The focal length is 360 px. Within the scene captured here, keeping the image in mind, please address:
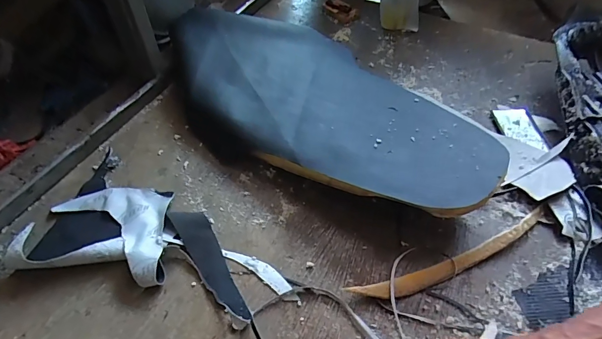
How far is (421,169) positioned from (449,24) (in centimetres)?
69.5

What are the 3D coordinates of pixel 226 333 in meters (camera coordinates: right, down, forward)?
(-0.100, 0.220, 0.483)

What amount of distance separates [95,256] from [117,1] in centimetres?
44.8

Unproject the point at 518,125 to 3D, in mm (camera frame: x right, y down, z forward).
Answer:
(448, -91, 743)

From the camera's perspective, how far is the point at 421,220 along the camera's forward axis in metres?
0.591

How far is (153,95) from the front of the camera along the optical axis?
2.463 feet

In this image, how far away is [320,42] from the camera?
821 millimetres

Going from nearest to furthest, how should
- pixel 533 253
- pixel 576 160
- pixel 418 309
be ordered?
pixel 418 309 < pixel 533 253 < pixel 576 160

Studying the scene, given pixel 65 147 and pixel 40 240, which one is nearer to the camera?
pixel 40 240

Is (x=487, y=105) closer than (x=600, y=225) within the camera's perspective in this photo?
No

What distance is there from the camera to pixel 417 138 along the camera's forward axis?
1.948 ft

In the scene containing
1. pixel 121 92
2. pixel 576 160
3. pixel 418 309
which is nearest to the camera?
pixel 418 309

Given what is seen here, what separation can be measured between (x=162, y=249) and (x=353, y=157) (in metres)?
0.321

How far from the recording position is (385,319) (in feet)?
1.628

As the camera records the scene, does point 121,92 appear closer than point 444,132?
No

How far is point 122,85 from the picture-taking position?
74.8cm

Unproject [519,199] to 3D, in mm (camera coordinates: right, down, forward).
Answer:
(375, 52, 618)

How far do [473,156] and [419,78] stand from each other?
1.173ft

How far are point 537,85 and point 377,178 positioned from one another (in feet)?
1.831

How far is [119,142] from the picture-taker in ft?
2.238

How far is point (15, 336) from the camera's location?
1.572ft

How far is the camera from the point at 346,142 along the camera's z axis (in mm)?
596

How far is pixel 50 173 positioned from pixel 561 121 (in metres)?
0.976
